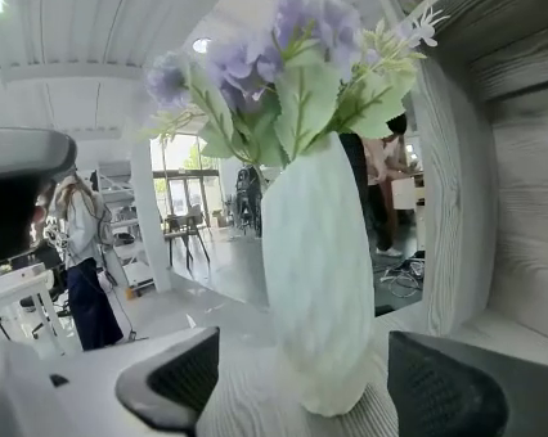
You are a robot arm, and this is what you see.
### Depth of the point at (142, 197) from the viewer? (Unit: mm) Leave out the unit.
2272

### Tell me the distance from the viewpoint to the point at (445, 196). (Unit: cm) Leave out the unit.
14.0

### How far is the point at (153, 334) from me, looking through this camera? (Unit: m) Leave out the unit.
1.368

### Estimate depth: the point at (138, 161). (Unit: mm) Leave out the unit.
2238

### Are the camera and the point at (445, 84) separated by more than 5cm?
Yes.

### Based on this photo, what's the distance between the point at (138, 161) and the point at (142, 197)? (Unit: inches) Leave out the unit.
17.9

